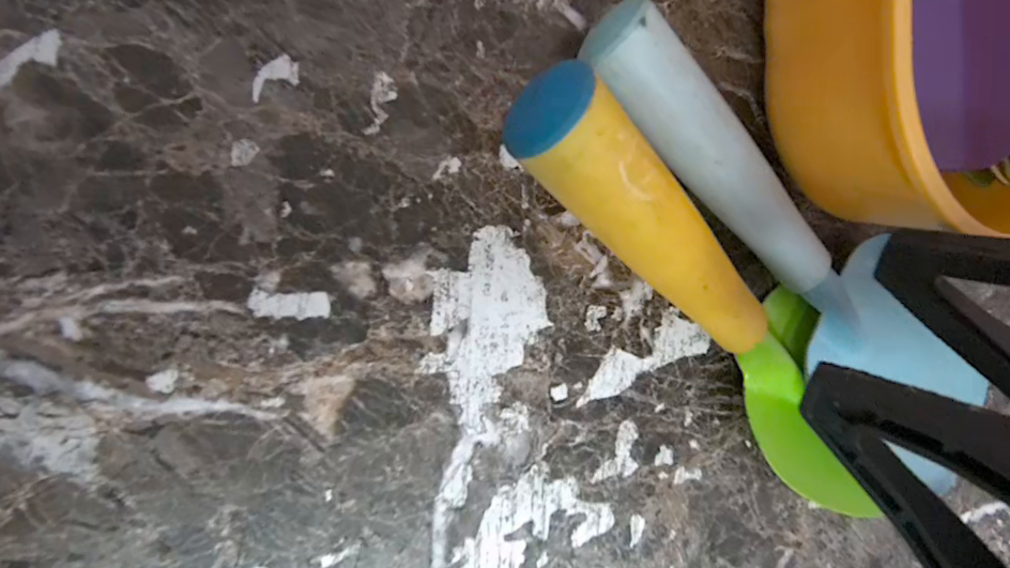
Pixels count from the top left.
(1) How much jaw opening does the yellow handle at 603,172 require?
Solution: The breadth of the yellow handle at 603,172 is about 2.3 centimeters.
(2) What is the depth value of the yellow handle at 603,172?
Solution: Looking through the camera, the yellow handle at 603,172 is about 15.9 centimeters away.
